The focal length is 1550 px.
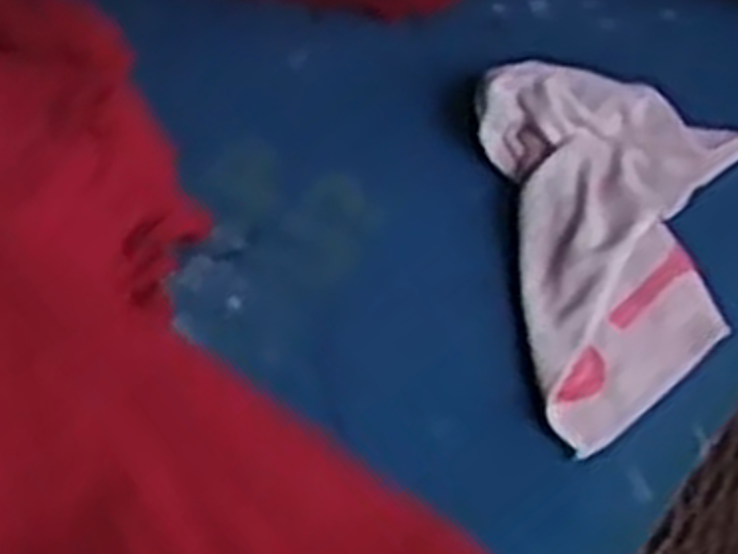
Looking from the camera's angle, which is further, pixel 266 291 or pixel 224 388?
pixel 266 291

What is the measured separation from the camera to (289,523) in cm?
60.8

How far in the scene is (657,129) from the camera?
3.113 feet

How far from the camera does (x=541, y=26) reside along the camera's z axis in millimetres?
1043

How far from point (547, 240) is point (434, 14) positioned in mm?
229

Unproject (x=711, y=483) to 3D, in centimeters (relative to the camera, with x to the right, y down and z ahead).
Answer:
(28.6, 17.2, 136.4)

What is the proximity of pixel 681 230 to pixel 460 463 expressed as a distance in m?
0.212

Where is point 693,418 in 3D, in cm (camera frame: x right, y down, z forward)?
(16.0, 6.9, 80.1)

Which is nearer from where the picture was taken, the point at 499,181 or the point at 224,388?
the point at 224,388

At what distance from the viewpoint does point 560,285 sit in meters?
0.856

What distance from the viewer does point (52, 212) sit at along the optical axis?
0.673 metres

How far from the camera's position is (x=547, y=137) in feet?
3.080

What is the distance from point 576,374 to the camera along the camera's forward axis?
0.816 metres

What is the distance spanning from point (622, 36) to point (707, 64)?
0.066 meters

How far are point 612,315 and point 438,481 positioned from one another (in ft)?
0.477

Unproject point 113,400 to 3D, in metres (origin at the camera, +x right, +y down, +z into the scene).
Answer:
(-0.103, 0.050, 0.628)

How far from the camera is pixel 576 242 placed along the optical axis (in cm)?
87.2

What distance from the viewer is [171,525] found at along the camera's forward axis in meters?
0.608

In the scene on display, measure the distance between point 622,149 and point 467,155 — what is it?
0.302ft

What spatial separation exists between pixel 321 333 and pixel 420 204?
4.90 inches
